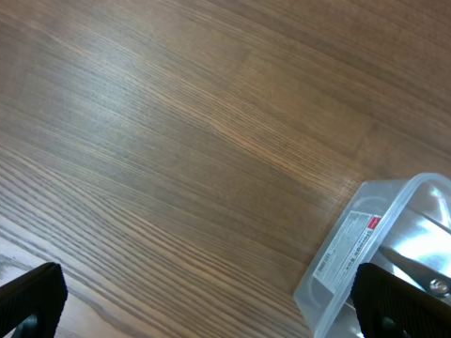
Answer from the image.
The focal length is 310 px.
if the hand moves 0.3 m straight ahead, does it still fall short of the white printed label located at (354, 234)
no
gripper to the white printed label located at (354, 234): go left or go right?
right
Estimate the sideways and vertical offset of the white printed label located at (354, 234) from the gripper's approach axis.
0.134 m to the right, then 0.107 m down
